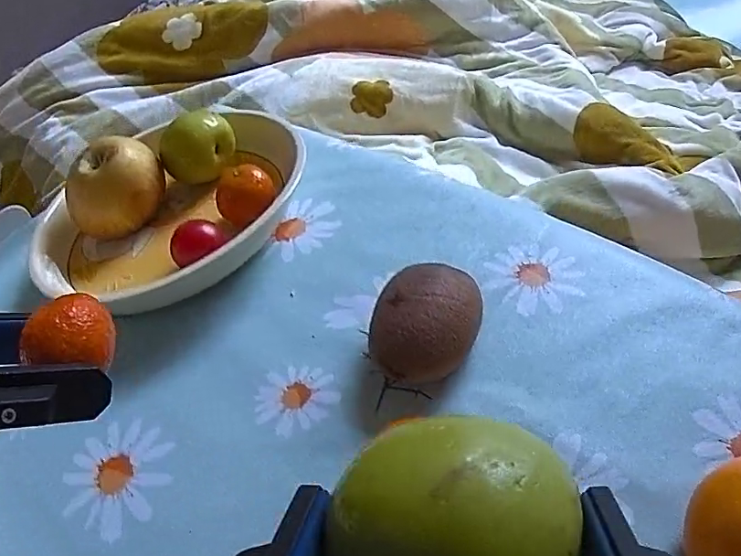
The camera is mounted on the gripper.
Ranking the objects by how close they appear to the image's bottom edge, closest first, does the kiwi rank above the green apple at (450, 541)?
no
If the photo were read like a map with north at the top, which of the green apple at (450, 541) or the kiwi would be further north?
the kiwi
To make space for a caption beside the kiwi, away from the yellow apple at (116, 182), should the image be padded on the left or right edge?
right
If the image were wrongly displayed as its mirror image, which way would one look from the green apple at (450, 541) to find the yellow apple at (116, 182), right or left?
right
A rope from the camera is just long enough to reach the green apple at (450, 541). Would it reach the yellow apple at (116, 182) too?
no
